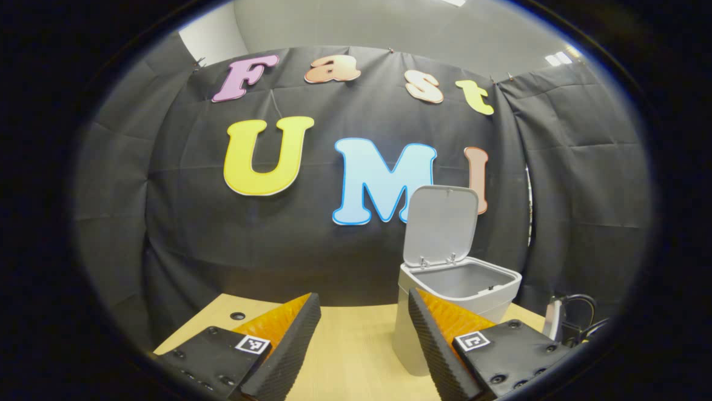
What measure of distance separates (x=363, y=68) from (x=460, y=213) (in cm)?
85.6

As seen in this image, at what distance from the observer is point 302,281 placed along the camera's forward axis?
2.171ft

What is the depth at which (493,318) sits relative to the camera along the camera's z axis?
23.4 cm

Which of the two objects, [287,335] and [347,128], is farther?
[347,128]

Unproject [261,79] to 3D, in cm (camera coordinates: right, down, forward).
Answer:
(-43.8, -64.5, 65.4)

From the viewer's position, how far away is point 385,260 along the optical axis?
0.692 m

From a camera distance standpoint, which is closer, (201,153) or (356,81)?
(201,153)

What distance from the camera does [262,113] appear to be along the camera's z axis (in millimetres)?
663

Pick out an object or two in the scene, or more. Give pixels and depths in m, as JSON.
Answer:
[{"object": "grey desktop bin", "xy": [460, 287], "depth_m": 0.431}]

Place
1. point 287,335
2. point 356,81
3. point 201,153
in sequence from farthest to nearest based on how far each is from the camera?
point 356,81 > point 201,153 > point 287,335

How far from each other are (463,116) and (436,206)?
71.2 cm

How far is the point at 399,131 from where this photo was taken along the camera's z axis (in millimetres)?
744

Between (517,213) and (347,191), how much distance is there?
0.911 meters

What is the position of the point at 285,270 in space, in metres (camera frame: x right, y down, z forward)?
(-0.267, 0.299, 0.656)

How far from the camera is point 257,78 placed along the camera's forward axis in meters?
0.647

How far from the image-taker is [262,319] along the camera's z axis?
0.087 metres

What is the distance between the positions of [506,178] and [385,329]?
980 millimetres

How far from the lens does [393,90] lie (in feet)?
2.481
